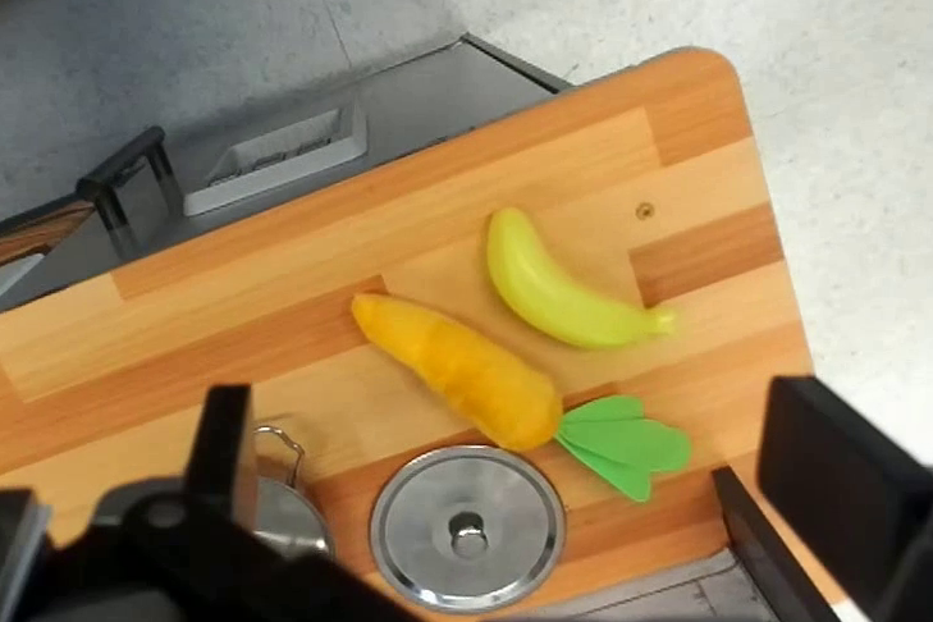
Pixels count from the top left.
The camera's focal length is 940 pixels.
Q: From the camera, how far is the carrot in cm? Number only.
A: 41.1
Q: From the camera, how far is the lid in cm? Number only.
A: 45.9
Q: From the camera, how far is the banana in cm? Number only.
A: 41.8
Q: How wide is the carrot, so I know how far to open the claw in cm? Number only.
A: 3.4
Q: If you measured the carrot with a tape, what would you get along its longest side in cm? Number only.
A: 10.7
